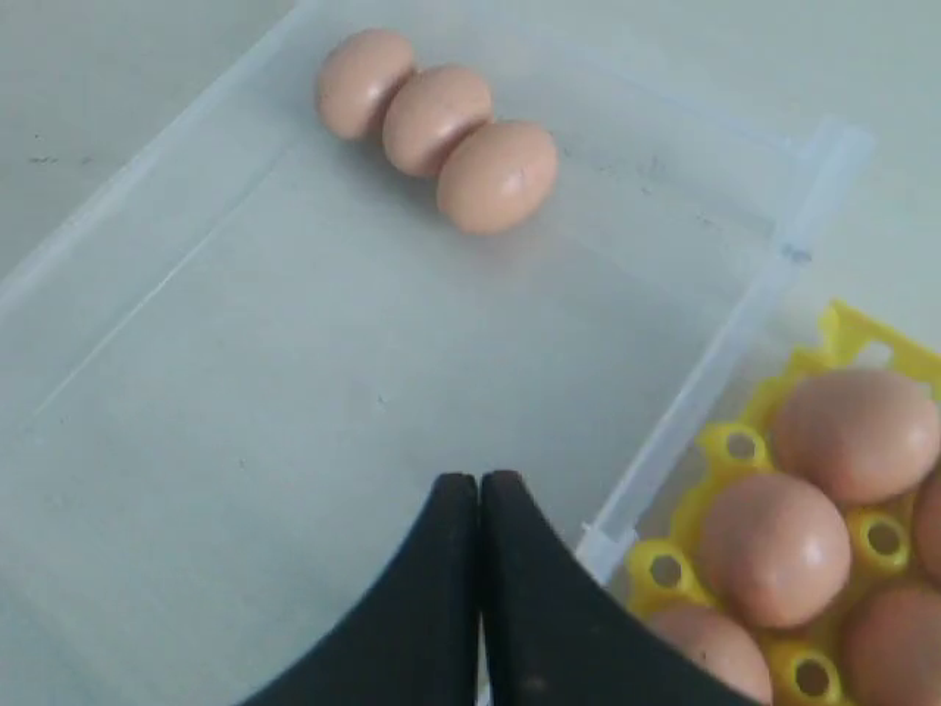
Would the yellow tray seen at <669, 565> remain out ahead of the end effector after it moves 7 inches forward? nope
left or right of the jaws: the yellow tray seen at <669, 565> right
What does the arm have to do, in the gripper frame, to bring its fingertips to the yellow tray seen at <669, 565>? right by 2.6 inches, down by 3.3 inches and forward by 3.7 inches
